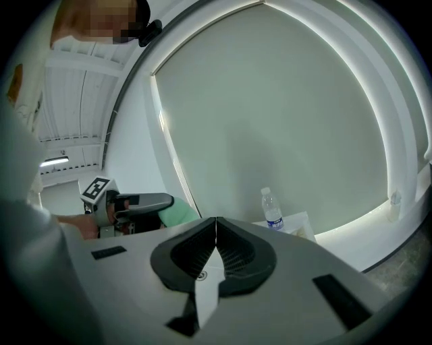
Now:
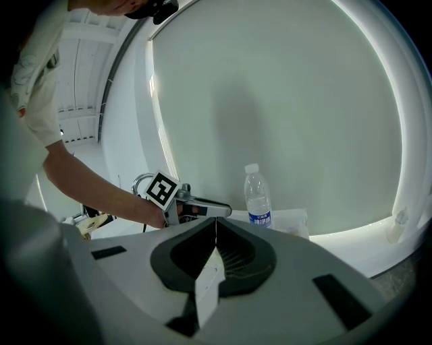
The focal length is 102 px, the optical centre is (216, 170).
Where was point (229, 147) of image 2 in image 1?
[240, 172]
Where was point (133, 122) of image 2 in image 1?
[150, 156]
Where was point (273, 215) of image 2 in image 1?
[284, 220]
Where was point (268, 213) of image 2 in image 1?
[280, 218]
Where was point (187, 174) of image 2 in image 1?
[203, 198]
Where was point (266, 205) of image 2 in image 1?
[278, 213]
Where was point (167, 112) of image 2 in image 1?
[180, 145]
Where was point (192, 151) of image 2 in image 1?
[206, 178]
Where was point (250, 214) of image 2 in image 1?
[268, 221]
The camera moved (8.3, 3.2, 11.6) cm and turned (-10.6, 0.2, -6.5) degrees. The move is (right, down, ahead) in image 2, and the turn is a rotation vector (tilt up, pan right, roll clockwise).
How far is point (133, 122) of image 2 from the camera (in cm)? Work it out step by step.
Same point in image 1: (150, 156)
Lens distortion: too large to triangulate
Estimated depth ≈ 56.1 cm
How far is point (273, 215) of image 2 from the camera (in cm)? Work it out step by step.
Same point in image 1: (284, 220)
Lens distortion: too large to triangulate
Estimated depth ≈ 26.5 cm
